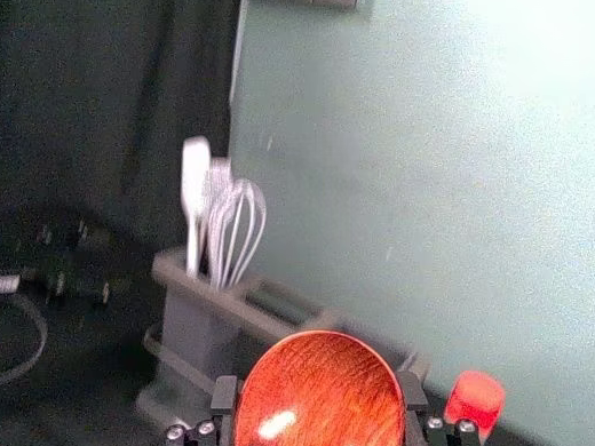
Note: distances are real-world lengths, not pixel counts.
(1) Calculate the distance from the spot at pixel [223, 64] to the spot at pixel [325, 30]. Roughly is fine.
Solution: 23 cm or so.
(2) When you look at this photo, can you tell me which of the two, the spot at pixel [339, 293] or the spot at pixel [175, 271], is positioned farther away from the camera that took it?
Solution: The spot at pixel [339, 293] is more distant.
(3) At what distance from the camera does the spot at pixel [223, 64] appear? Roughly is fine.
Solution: Looks like 94 cm.
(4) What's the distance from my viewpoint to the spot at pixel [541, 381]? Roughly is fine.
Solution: The depth is 77 cm.
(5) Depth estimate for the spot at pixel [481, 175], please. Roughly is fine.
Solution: About 76 cm.
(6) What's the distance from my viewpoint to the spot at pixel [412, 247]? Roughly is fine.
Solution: I'd say 85 cm.
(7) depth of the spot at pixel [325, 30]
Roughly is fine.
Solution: Somewhere near 86 cm.
